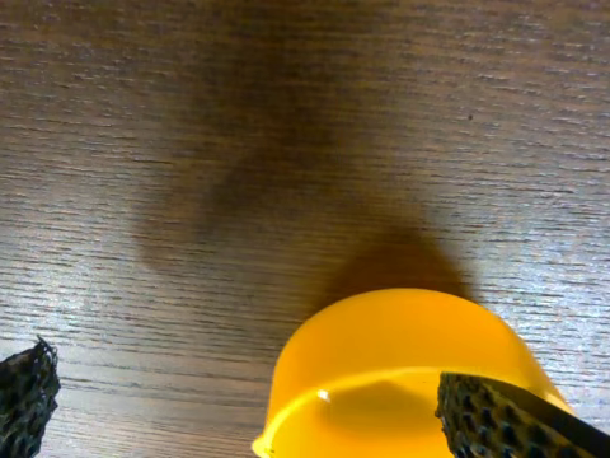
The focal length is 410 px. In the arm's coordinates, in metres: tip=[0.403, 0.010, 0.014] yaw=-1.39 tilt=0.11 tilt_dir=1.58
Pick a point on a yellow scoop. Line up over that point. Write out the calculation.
Yellow scoop: pixel (369, 354)
Where the gripper would land: (260, 317)
Gap right in the image ≈ 0.025 m
Gap up in the image ≈ 0.010 m, after correcting for the viewing angle (in raw pixels, the point is below the landing spot)
Image right, in the arm's axes = (cos(yaw), sin(yaw)) = (cos(-1.39), sin(-1.39)) = (0.180, -0.984)
Image up, in the arm's axes = (-sin(yaw), cos(yaw)) = (0.984, 0.180)
Move = gap right × image right + gap up × image up = 0.025 × (0.180, -0.984) + 0.010 × (0.984, 0.180) = (0.014, -0.023) m
Target = tip + move = (0.403, 0.010) + (0.014, -0.023) = (0.417, -0.013) m
Length of the move = √(0.014² + (-0.023)²) = 0.027 m
Lined up before the move (within 0.02 m)? 0.027 ≥ 0.02, so no
